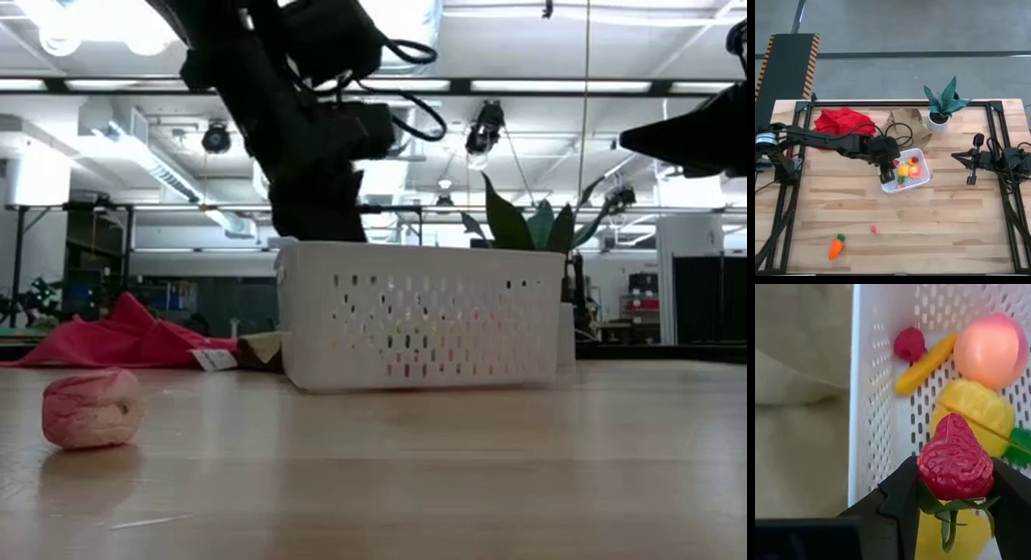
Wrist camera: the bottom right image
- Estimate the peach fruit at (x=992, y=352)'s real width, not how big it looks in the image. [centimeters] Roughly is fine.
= 5
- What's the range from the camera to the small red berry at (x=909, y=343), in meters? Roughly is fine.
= 0.19
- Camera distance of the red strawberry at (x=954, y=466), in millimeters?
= 86
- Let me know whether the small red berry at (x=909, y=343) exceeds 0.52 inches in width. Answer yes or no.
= yes
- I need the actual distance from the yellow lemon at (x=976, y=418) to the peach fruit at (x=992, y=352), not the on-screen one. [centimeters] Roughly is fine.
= 5
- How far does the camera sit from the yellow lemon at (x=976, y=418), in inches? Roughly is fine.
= 6
